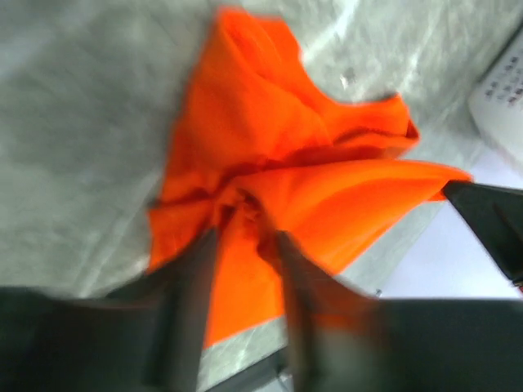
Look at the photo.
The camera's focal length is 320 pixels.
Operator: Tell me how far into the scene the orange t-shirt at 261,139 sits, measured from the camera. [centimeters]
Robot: 16.3 cm.
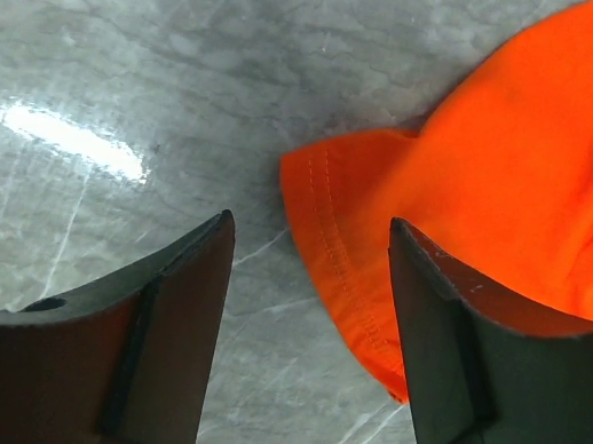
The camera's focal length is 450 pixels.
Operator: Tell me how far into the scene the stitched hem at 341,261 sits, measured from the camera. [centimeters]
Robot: 18.7 cm.
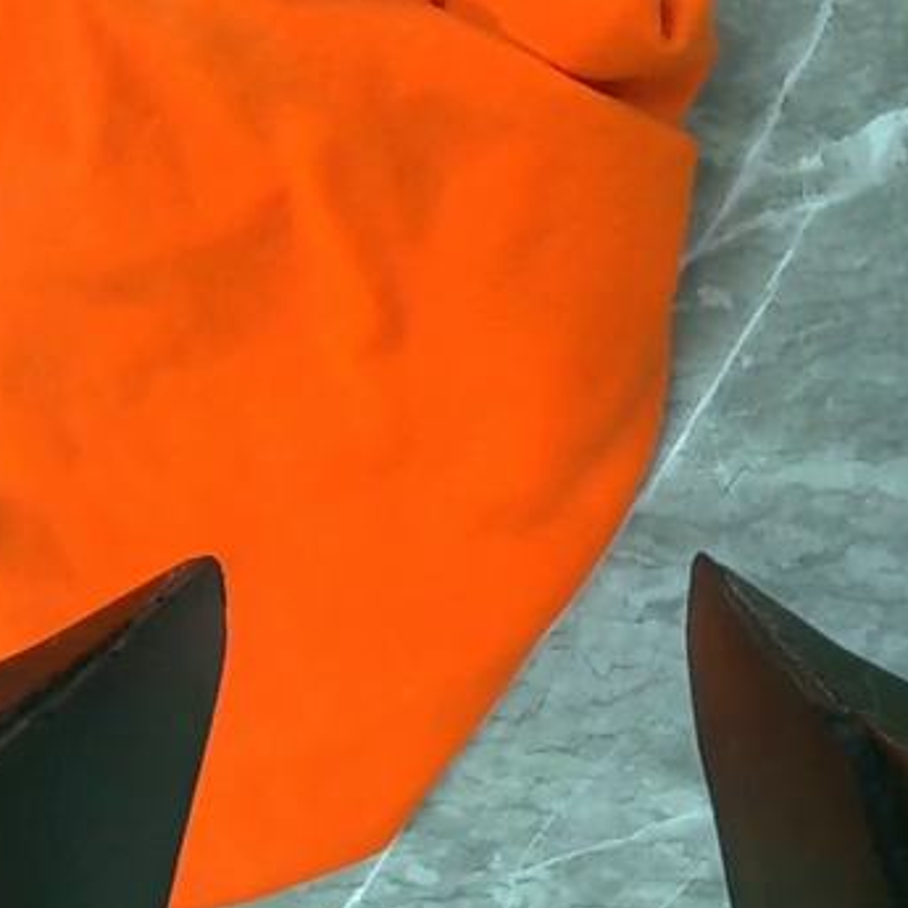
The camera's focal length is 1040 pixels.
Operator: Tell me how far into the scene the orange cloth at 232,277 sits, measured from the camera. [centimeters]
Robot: 25.5 cm.
